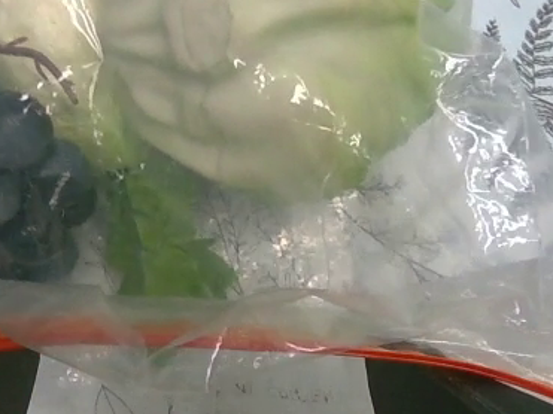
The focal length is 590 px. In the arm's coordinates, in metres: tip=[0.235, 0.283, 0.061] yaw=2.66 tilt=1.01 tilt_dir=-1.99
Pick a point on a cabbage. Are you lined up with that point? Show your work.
Cabbage: at (258, 29)
Going straight down, the gripper lands at: (214, 339)
Error right in the picture ≈ 0.016 m
Error up in the picture ≈ 0.081 m
Picture right, in the arm's axes = (cos(yaw), sin(yaw)) = (cos(2.66), sin(2.66)) = (-0.886, 0.463)
Picture up, in the arm's axes = (-sin(yaw), cos(yaw)) = (-0.463, -0.886)
Move = error right * picture right + error up * picture up = 0.016 * (-0.886, 0.463) + 0.081 * (-0.463, -0.886) = (-0.052, -0.064) m
New position = tip + move = (0.235, 0.283) + (-0.052, -0.064) = (0.183, 0.219) m
Length of the move = sqrt((-0.052)^2 + (-0.064)^2) = 0.082 m
Lined up (within 0.02 m)? 0.082 >= 0.02, so no
